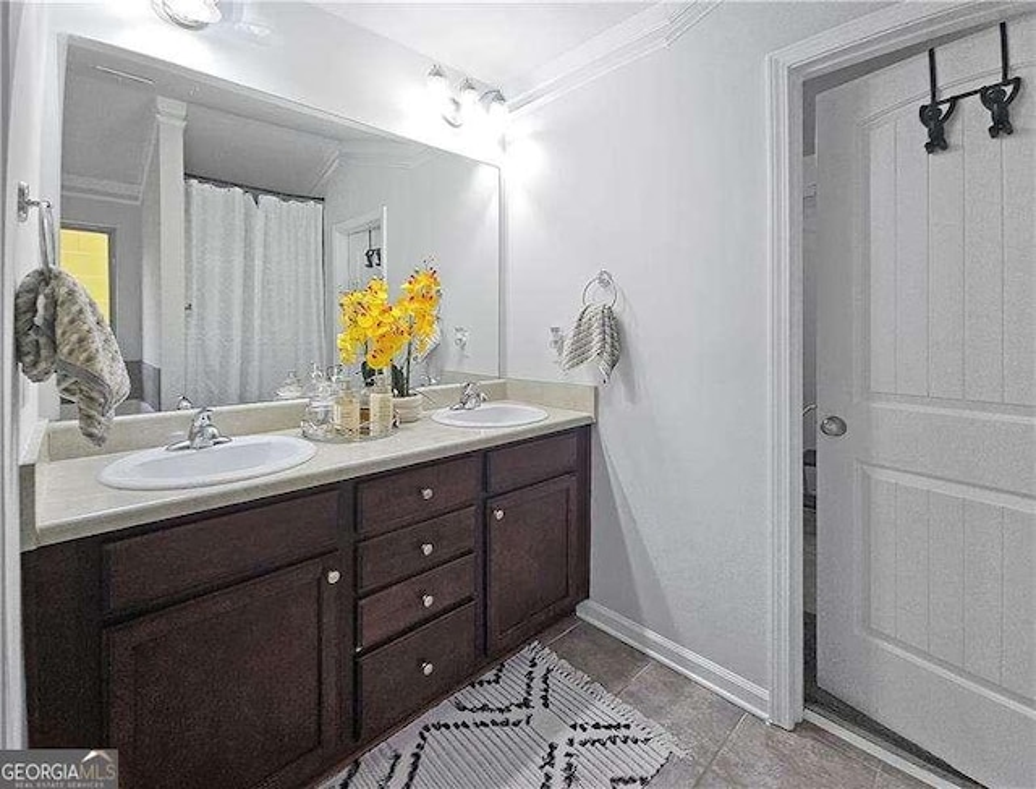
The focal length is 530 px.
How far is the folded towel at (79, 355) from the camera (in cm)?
88.2
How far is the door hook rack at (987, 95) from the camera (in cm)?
130.6
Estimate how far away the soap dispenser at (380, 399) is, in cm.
177.9
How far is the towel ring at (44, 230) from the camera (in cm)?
97.8
